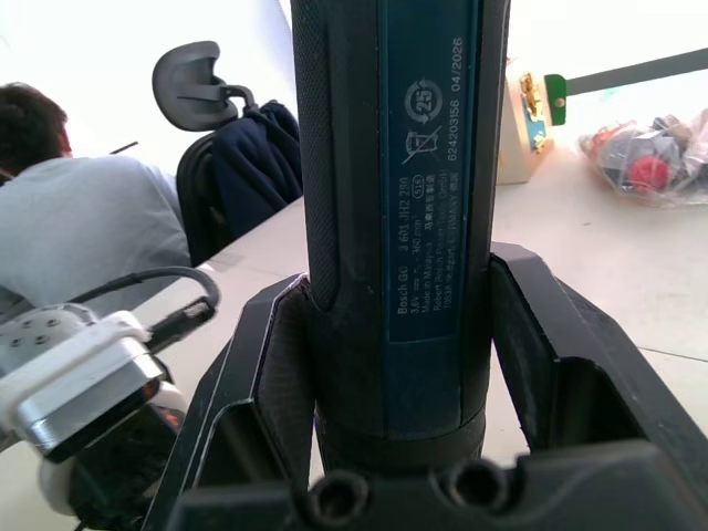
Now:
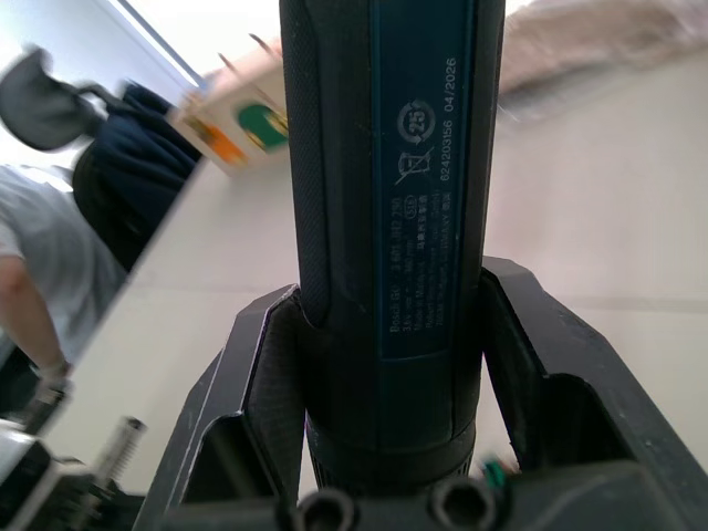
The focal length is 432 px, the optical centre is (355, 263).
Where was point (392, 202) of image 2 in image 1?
moved
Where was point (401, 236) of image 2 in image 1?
moved
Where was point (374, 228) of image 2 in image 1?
moved
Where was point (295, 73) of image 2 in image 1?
on the gripper
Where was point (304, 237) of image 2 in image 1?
on the gripper
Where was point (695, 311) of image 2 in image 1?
out of view
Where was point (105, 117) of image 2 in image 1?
[239, 116]
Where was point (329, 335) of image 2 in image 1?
on the gripper
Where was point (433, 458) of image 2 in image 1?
on the gripper
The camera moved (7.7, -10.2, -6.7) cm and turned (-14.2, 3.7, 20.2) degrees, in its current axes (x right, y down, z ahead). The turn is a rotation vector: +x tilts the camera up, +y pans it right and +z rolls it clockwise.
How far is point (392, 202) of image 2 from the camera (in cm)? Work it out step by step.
In image 1: it moved, so can't triangulate
Estimated depth ≈ 6.4 cm
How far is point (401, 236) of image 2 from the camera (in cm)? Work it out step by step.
In image 1: it moved, so can't triangulate
Estimated depth ≈ 6.6 cm
